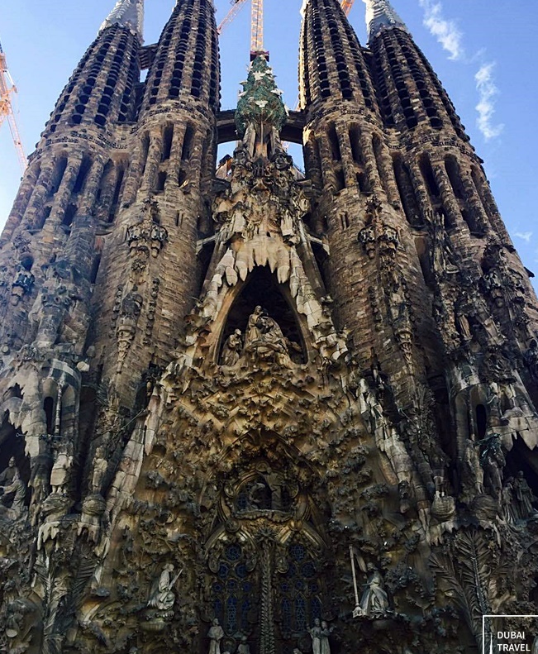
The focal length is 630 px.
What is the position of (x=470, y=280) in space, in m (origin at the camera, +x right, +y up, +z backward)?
(4.75, 1.09, -14.99)

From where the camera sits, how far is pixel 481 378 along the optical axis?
1247 cm

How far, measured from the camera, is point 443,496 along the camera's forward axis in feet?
34.5

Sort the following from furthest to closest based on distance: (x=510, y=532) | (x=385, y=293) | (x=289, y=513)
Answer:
(x=385, y=293) > (x=289, y=513) > (x=510, y=532)

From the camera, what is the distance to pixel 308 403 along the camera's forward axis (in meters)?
12.9

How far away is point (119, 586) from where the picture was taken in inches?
402

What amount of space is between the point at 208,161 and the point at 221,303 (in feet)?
31.0

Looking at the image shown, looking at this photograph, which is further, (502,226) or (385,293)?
(502,226)

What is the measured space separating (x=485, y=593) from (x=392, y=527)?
6.07 feet

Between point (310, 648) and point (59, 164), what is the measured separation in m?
16.2

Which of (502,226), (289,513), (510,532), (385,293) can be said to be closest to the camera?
(510,532)

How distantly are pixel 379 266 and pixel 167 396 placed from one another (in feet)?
23.3

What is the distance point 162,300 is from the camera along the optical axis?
52.8 feet

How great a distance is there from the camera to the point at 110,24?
92.6 feet

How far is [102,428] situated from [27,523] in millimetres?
2400

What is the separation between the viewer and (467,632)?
9.70 metres

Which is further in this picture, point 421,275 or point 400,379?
point 421,275

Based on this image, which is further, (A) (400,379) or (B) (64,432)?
(A) (400,379)

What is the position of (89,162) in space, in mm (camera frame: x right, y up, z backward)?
(-5862, 5374, -20700)

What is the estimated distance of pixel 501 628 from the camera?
9.45 m

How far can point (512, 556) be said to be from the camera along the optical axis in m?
9.99

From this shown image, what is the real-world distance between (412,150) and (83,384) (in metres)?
14.1

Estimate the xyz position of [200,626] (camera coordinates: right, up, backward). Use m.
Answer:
(-1.24, -5.41, -11.39)
